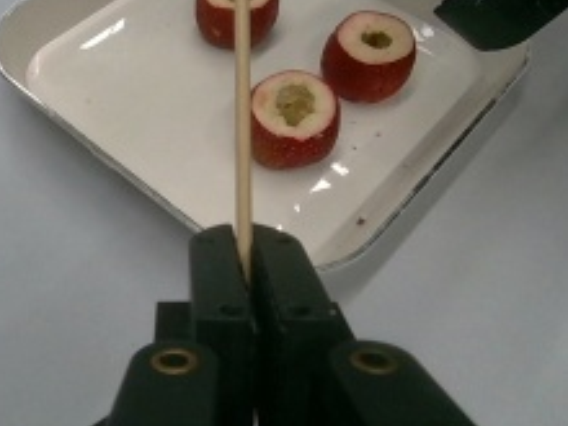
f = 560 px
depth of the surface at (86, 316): 152 mm.
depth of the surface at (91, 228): 167 mm.
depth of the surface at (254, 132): 178 mm.
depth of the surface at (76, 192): 174 mm.
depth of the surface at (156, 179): 179 mm.
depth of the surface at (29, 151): 180 mm.
